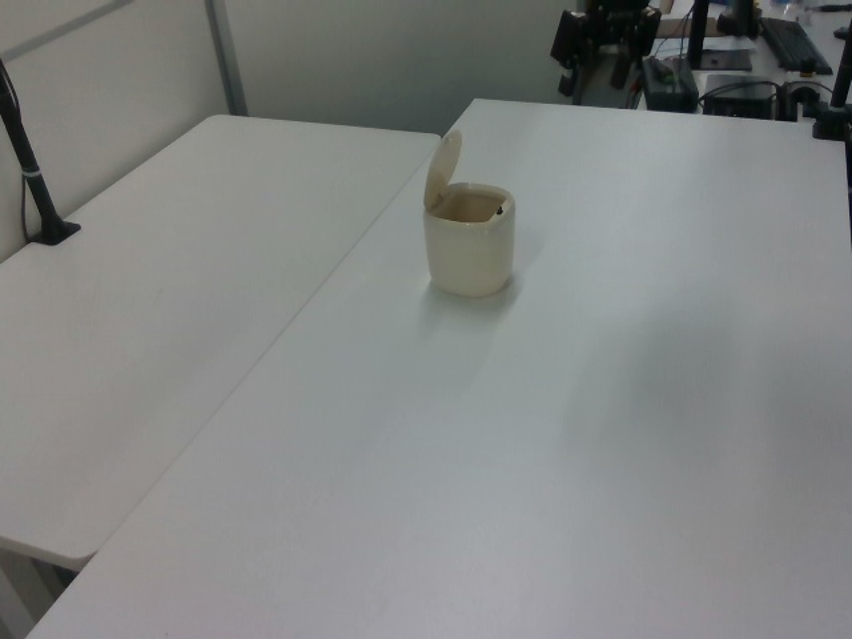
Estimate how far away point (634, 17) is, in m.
1.00
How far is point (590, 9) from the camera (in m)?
0.98
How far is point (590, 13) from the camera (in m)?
0.98
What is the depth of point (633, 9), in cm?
96.0
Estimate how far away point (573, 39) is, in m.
0.98
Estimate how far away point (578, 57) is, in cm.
100.3
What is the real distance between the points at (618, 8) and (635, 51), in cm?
9.7
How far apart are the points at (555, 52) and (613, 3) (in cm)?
8.8
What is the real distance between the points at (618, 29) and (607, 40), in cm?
1.8
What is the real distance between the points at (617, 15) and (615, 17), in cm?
0.3
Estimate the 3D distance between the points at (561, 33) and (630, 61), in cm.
11.9
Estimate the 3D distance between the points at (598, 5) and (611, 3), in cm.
1.7
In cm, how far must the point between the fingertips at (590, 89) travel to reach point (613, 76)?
4.2
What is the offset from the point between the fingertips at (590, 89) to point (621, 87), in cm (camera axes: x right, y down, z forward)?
4.2, -0.6, 0.8
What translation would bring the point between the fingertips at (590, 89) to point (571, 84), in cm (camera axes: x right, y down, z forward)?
-3.1, 0.4, -3.8
